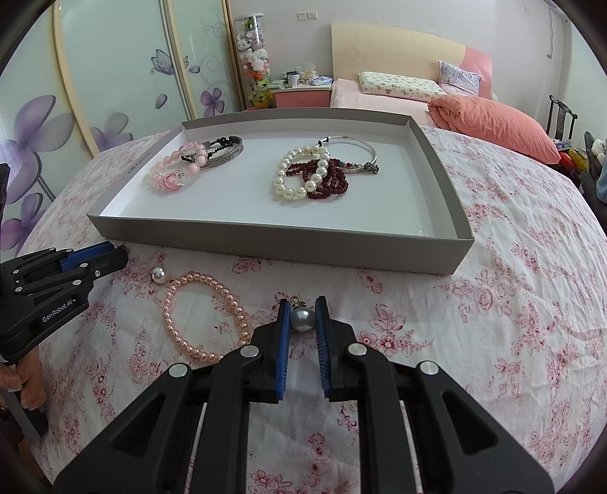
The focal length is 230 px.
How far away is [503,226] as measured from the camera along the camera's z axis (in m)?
0.157

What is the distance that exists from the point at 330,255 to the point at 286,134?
0.202 meters

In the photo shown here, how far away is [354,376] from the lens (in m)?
0.065

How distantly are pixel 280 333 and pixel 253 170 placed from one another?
18.4 centimetres

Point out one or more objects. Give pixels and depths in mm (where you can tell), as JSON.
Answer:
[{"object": "grey pearl earring", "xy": [302, 318], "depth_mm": 116}, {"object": "pink bead bracelet", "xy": [170, 171]}, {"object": "white pearl bracelet", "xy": [299, 174]}, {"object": "peach pearl bracelet", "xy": [205, 315]}, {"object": "white pearl earring", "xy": [158, 274], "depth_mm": 142}, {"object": "grey shallow tray", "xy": [265, 243], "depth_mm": 137}]

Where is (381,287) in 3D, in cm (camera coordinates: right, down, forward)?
(4.8, 2.4, 13.5)

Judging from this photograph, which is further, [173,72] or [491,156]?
[173,72]

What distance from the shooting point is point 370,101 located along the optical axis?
4.012ft

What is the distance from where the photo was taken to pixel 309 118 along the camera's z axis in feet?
0.867

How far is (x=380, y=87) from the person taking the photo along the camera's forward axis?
1291mm

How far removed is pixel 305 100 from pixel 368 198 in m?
1.806

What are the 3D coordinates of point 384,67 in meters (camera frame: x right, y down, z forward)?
(0.682, -1.500, 1.448)

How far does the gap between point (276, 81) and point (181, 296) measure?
2.075 m

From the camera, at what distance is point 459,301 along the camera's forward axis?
0.400 feet

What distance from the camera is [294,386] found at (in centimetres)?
10.3

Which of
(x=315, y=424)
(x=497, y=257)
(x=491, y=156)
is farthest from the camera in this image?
(x=491, y=156)

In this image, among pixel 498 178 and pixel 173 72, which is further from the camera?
pixel 173 72

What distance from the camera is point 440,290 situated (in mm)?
129
